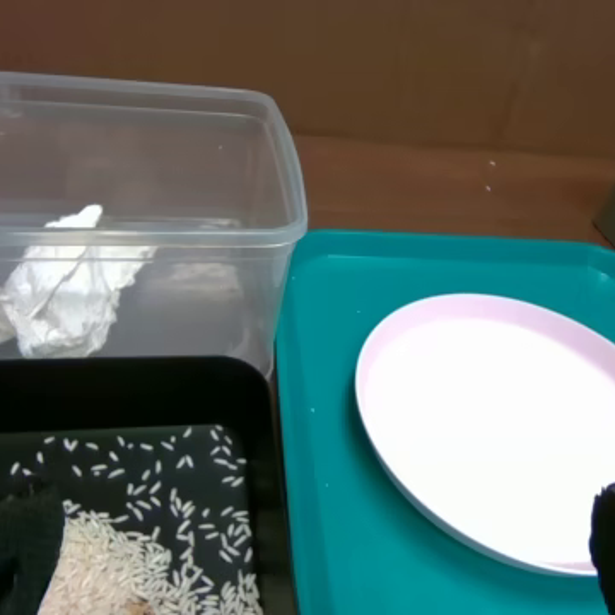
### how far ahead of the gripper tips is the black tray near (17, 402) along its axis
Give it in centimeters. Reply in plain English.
Approximately 14.0 cm.

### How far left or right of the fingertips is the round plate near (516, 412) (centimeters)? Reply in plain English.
From here, 10.8 cm right.

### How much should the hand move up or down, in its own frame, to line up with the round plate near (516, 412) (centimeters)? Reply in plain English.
You'd move 12.3 cm down.

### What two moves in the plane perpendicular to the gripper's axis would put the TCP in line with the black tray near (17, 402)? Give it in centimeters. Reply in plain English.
The gripper should go 14.5 cm left and 8.0 cm down.

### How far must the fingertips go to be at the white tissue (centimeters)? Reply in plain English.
About 21.0 cm straight-line.

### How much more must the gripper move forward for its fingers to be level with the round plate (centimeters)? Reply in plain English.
Estimated 19.2 cm.

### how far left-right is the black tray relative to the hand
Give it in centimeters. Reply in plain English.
Roughly 14.5 cm left.

